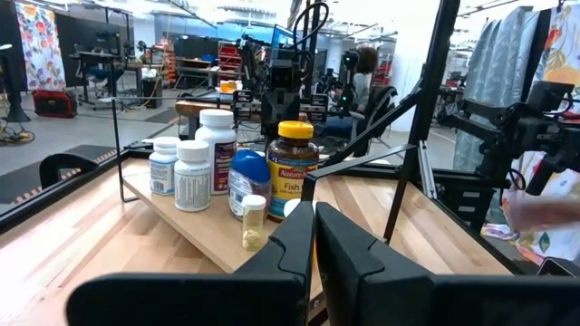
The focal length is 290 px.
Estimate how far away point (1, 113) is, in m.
3.517
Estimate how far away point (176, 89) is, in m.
4.900
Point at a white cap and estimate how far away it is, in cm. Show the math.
Position in the image: (192, 148)
Opposite edges: (177, 150), (208, 150)
Size in the image = 208 - 177 = 31 px
True size ≈ 4.2 cm
Distance = focal length * true size / size in the image = 290 * 4.2 / 31 = 39.3 cm
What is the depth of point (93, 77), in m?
4.686
